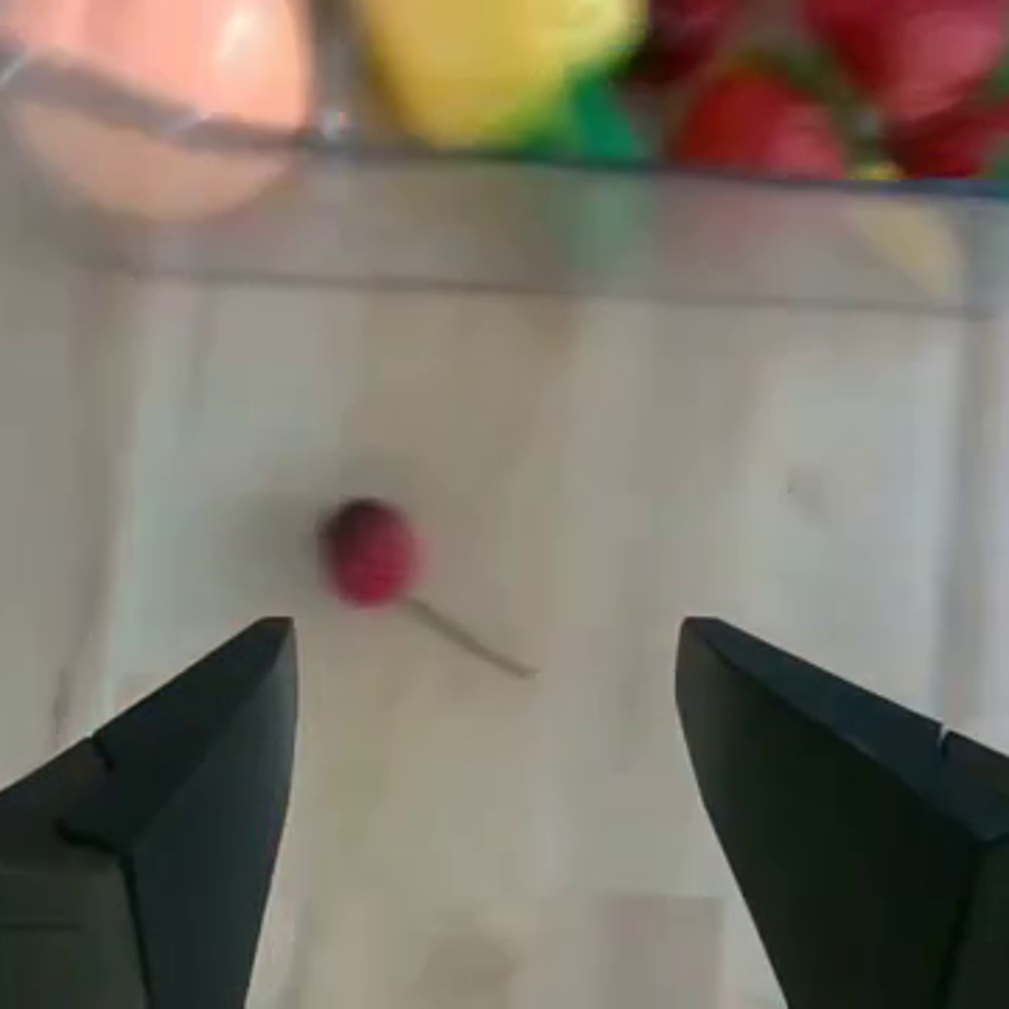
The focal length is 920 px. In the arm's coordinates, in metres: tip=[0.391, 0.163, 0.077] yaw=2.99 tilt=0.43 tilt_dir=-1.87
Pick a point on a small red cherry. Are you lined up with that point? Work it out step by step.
Small red cherry: pixel (368, 550)
Where the gripper would land: (450, 614)
Offset right in the picture: about -0.017 m
Offset up in the picture: about 0.013 m
Picture right, in the arm's axes = (cos(yaw), sin(yaw)) = (cos(2.99), sin(2.99)) = (-0.989, 0.151)
Picture up, in the arm's axes = (-sin(yaw), cos(yaw)) = (-0.151, -0.989)
Move = offset right * picture right + offset up * picture up = -0.017 * (-0.989, 0.151) + 0.013 * (-0.151, -0.989) = (0.015, -0.015) m
Goal = tip + move = (0.391, 0.163) + (0.015, -0.015) = (0.406, 0.148) m
Distance to move = sqrt(0.015^2 + (-0.015)^2) = 0.021 m
Lined up (within 0.02 m)? 0.021 >= 0.02, so no
